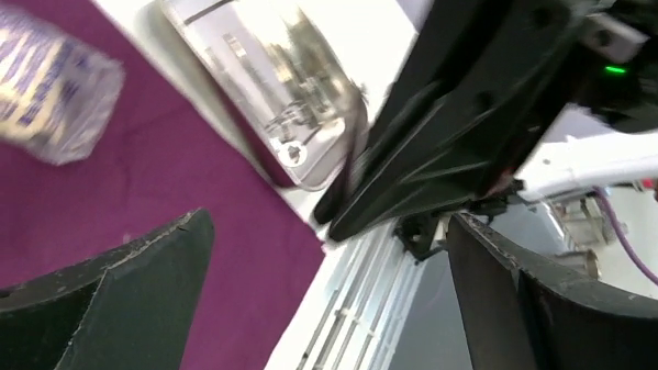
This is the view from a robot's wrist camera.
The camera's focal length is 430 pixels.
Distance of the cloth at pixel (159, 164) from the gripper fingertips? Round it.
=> Approx. 26cm
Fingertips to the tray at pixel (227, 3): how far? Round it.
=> Approx. 38cm
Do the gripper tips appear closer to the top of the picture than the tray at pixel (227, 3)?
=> No
